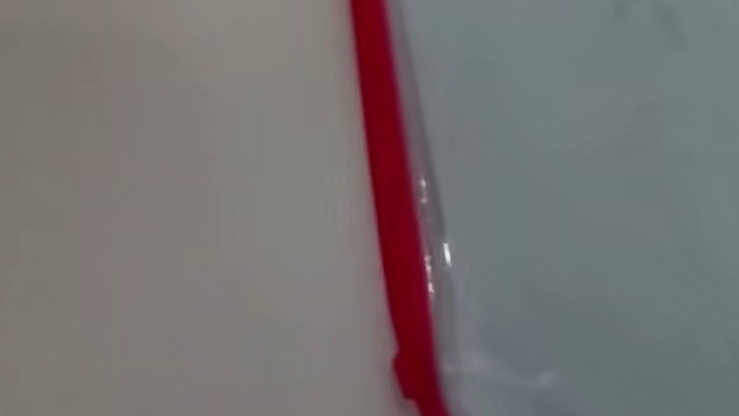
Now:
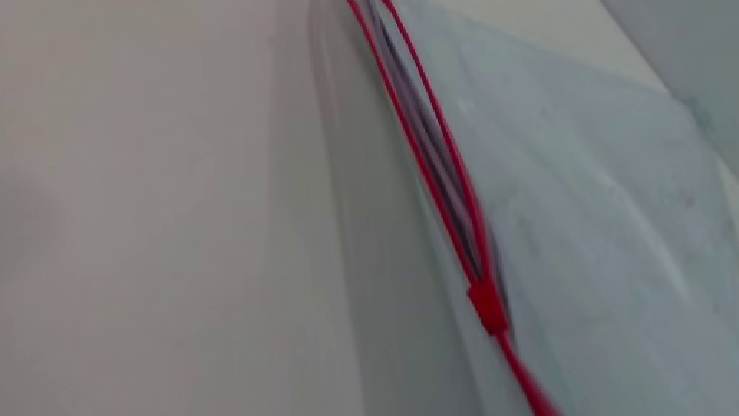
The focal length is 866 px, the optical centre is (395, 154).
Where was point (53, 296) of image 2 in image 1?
out of view
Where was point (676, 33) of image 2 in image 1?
out of view
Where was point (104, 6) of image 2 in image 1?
out of view
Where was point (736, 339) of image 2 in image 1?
out of view
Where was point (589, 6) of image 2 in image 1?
out of view
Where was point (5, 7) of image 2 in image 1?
out of view
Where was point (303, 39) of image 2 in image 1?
out of view
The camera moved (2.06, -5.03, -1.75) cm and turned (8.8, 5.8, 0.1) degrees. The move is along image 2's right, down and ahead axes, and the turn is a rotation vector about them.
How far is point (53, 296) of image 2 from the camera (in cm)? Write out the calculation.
In image 1: out of view, so can't triangulate
Depth by eye ≈ 25.7 cm
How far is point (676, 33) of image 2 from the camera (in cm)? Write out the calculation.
In image 1: out of view, so can't triangulate
Depth by eye ≈ 44.7 cm
